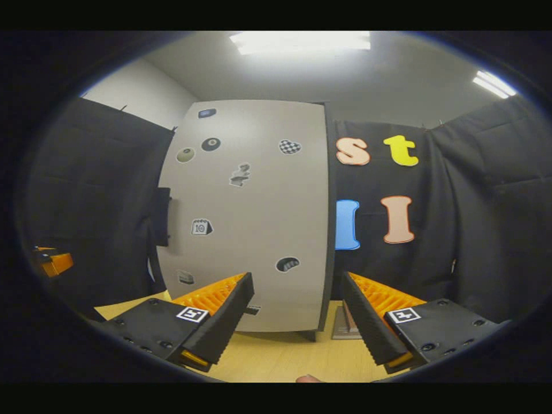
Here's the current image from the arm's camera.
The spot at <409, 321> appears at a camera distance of 5.6 cm.
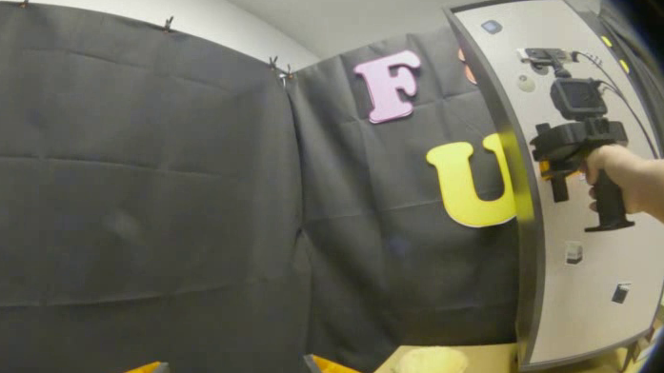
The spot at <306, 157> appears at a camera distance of 128.1 cm.
